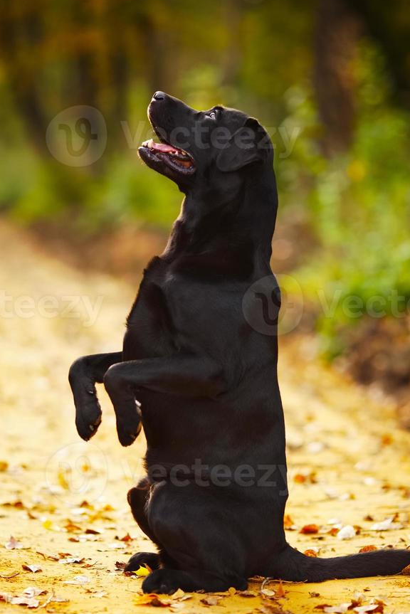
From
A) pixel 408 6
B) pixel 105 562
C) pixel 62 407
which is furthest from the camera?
pixel 408 6

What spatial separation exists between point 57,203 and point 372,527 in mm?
34108

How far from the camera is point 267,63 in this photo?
146 feet

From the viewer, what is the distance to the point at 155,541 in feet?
25.9

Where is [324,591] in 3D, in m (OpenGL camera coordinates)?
(0.53, -1.26, -7.88)

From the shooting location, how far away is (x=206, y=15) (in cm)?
5013

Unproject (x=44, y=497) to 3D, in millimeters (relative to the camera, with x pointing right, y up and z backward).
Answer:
(-1045, -1241, -11560)

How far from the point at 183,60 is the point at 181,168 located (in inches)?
2370

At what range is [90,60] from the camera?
48666mm

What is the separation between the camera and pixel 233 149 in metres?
8.20

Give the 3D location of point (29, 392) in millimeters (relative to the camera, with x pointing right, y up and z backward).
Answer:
(-1739, -847, -17611)

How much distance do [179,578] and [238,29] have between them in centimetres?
3487

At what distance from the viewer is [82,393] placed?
8351mm

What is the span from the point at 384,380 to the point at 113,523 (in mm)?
7842

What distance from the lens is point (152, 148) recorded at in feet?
27.3

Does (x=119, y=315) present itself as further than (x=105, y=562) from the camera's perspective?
Yes

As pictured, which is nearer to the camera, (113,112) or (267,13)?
(267,13)

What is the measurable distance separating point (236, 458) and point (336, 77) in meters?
19.8

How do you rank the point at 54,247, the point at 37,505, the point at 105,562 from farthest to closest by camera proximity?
1. the point at 54,247
2. the point at 37,505
3. the point at 105,562

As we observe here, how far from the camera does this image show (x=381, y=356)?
61.3 ft

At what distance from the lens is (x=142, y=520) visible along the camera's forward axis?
818 centimetres

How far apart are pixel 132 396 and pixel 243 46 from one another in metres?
40.9

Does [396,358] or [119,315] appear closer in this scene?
[396,358]
